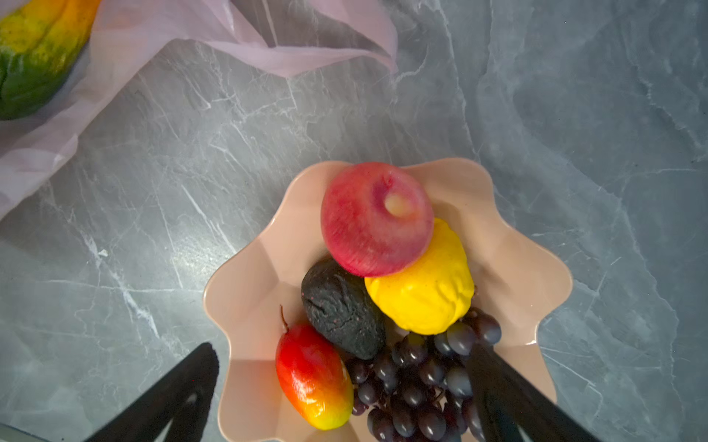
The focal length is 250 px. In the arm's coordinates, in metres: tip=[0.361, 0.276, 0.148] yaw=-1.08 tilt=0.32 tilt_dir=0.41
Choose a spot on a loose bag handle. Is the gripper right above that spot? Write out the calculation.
Loose bag handle: pixel (306, 53)
Going straight down, the gripper lands at: (339, 270)
Error right in the image ≈ -0.025 m
Error up in the image ≈ 0.154 m
Image right, in the arm's axes = (cos(yaw), sin(yaw)) = (cos(-1.08), sin(-1.08)) = (0.471, -0.882)
Image up, in the arm's axes = (-sin(yaw), cos(yaw)) = (0.882, 0.471)
Move = error right × image right + error up × image up = -0.025 × (0.471, -0.882) + 0.154 × (0.882, 0.471) = (0.124, 0.095) m
Goal = tip + move = (0.361, 0.276) + (0.124, 0.095) = (0.485, 0.371) m
Length of the move = √(0.124² + 0.095²) = 0.156 m
Lined up (within 0.02 m)? 0.156 ≥ 0.02, so no
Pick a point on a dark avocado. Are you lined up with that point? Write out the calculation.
Dark avocado: pixel (341, 309)
Going straight down, the gripper lands at: (339, 270)
Error right in the image ≈ 0.001 m
Error up in the image ≈ -0.024 m
Image right, in the arm's axes = (cos(yaw), sin(yaw)) = (cos(-1.08), sin(-1.08)) = (0.471, -0.882)
Image up, in the arm's axes = (-sin(yaw), cos(yaw)) = (0.882, 0.471)
Move = error right × image right + error up × image up = 0.001 × (0.471, -0.882) + (-0.024) × (0.882, 0.471) = (-0.021, -0.012) m
Goal = tip + move = (0.361, 0.276) + (-0.021, -0.012) = (0.340, 0.264) m
Length of the move = √((-0.021)² + (-0.012)²) = 0.024 m
Lined up (within 0.02 m)? 0.024 ≥ 0.02, so no
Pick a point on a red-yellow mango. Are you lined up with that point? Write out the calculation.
Red-yellow mango: pixel (312, 376)
Going straight down, the gripper lands at: (339, 270)
Error right in the image ≈ -0.020 m
Error up in the image ≈ -0.065 m
Image right, in the arm's axes = (cos(yaw), sin(yaw)) = (cos(-1.08), sin(-1.08)) = (0.471, -0.882)
Image up, in the arm's axes = (-sin(yaw), cos(yaw)) = (0.882, 0.471)
Move = error right × image right + error up × image up = -0.020 × (0.471, -0.882) + (-0.065) × (0.882, 0.471) = (-0.067, -0.013) m
Goal = tip + move = (0.361, 0.276) + (-0.067, -0.013) = (0.294, 0.263) m
Length of the move = √((-0.067)² + (-0.013)²) = 0.068 m
Lined up (within 0.02 m)? 0.068 ≥ 0.02, so no
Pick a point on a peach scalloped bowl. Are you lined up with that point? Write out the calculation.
Peach scalloped bowl: pixel (253, 291)
Going straight down, the gripper lands at: (339, 270)
Error right in the image ≈ -0.063 m
Error up in the image ≈ -0.014 m
Image right, in the arm's axes = (cos(yaw), sin(yaw)) = (cos(-1.08), sin(-1.08)) = (0.471, -0.882)
Image up, in the arm's axes = (-sin(yaw), cos(yaw)) = (0.882, 0.471)
Move = error right × image right + error up × image up = -0.063 × (0.471, -0.882) + (-0.014) × (0.882, 0.471) = (-0.042, 0.049) m
Goal = tip + move = (0.361, 0.276) + (-0.042, 0.049) = (0.319, 0.325) m
Length of the move = √((-0.042)² + 0.049²) = 0.065 m
Lined up (within 0.02 m)? 0.065 ≥ 0.02, so no
